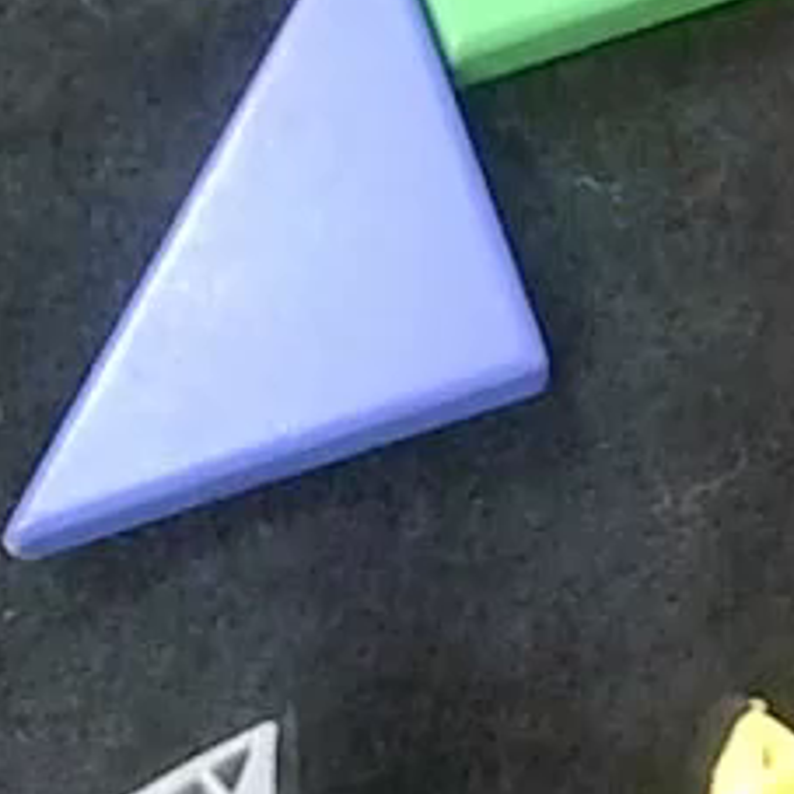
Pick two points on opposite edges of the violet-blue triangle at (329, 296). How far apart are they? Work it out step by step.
Real span ≈ 3.3 cm
Opposite edges: (180, 214), (520, 401)
Span in pixels = √((520 − 180)² + (401 − 214)²) = 388 px
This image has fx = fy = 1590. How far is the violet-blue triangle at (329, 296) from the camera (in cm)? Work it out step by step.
Distance from the camera = focal length × real span / span in pixels = 1590 × 3.3 / 388 = 13.5 cm
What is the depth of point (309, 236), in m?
0.134
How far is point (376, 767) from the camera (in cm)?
13.7
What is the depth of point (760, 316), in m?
0.141
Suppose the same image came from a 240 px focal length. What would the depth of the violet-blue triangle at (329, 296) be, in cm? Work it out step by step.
Distance from the camera = focal length × real span / span in pixels = 240 × 3.3 / 388 = 2.0 cm
